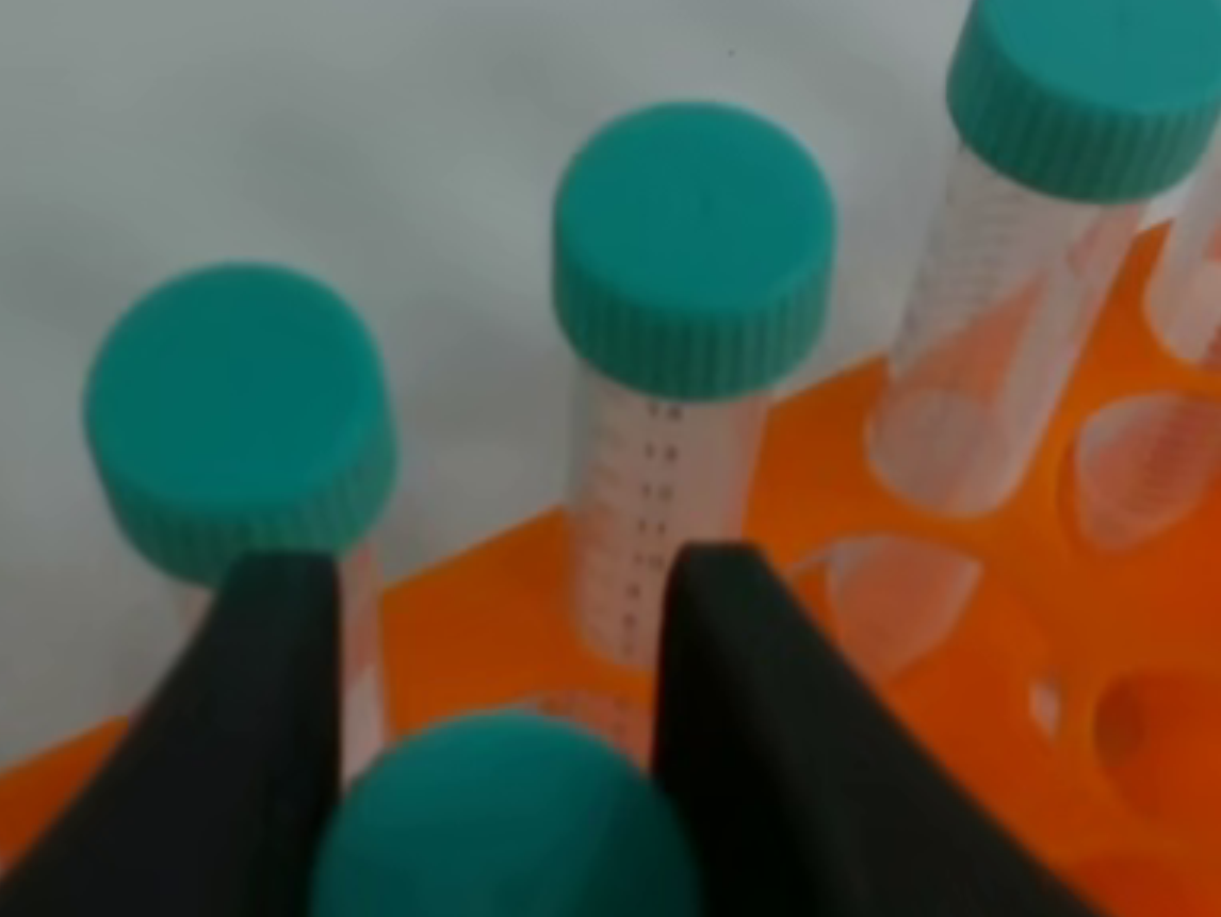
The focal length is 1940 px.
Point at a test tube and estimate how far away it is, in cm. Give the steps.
Position in the image: (503, 864)
Endpoints: (324, 840), (682, 840)
Size in the image = 682 - 324 = 358 px
Physical size ~ 1.9 cm
Depth = focal length * physical size / size in the image = 1940 * 1.9 / 358 = 10.3 cm
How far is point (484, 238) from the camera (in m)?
0.31
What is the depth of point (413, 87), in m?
0.33
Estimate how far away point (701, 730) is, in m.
0.10
